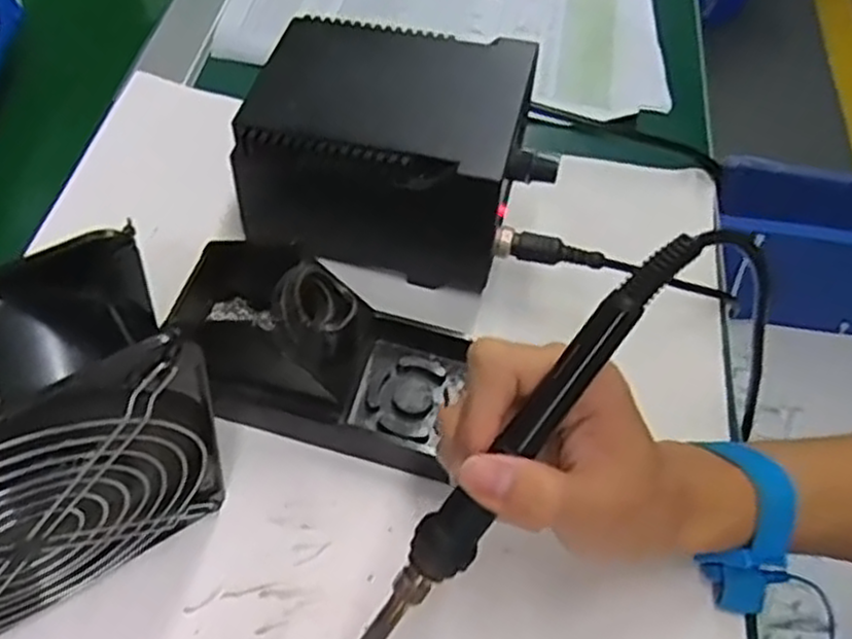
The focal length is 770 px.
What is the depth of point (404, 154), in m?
0.39
